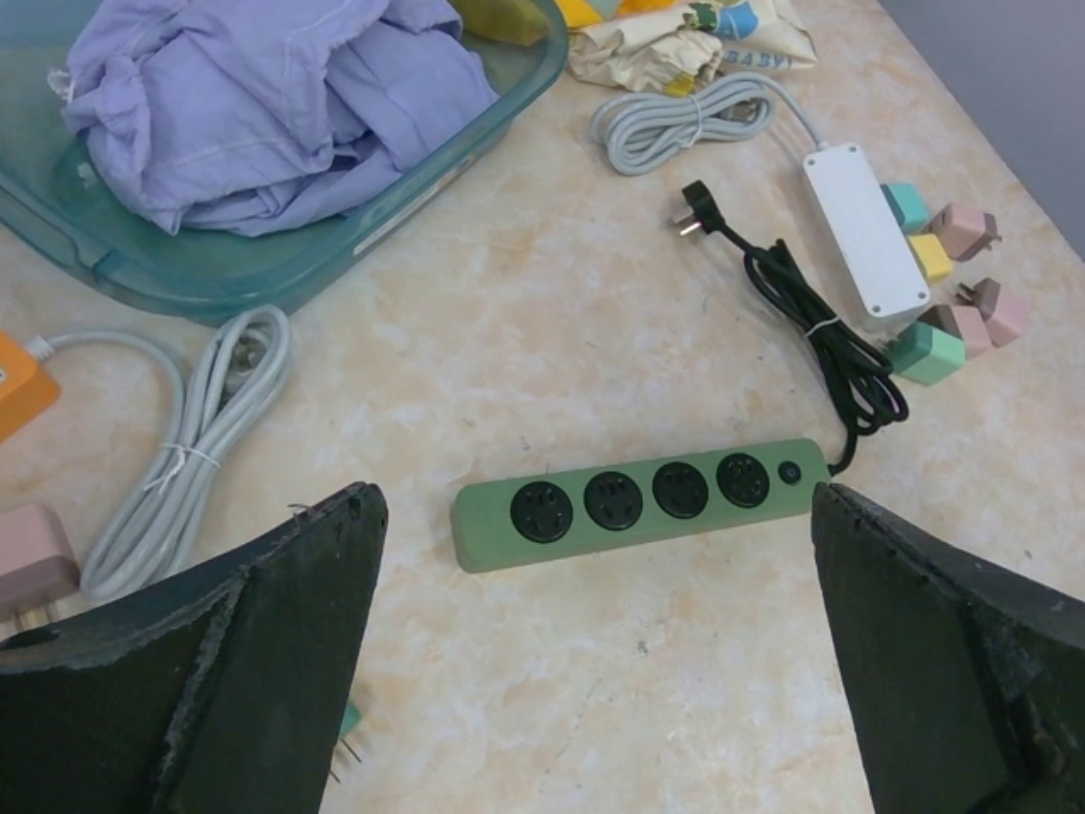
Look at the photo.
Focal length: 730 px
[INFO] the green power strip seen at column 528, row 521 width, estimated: 48 millimeters
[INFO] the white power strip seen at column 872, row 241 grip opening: 50 millimeters
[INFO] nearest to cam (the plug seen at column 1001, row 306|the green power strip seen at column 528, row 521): the green power strip
